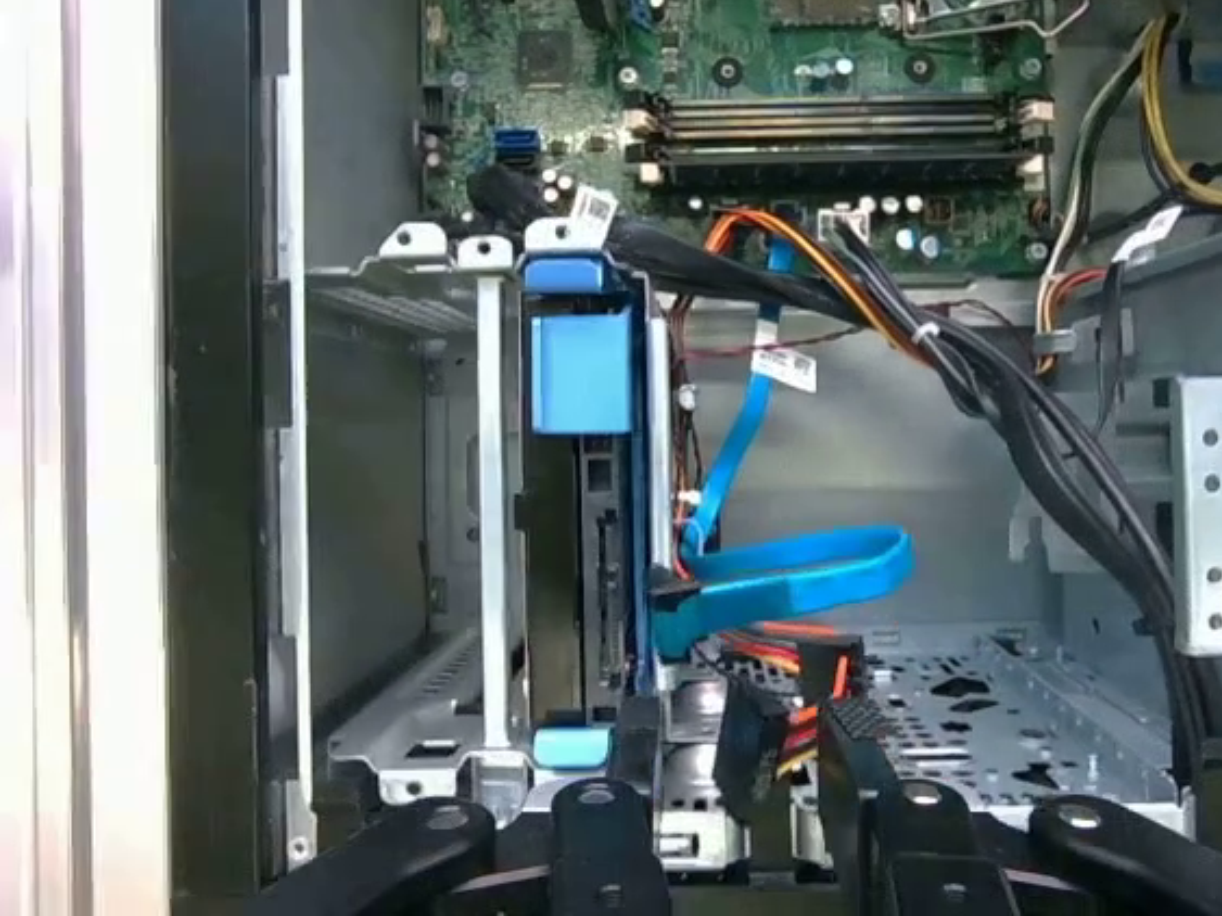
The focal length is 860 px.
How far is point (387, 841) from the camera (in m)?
0.108
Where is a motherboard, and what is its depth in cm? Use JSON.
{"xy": [678, 42], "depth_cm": 33.5}
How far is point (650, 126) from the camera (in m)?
0.319
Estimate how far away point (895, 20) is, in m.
0.334
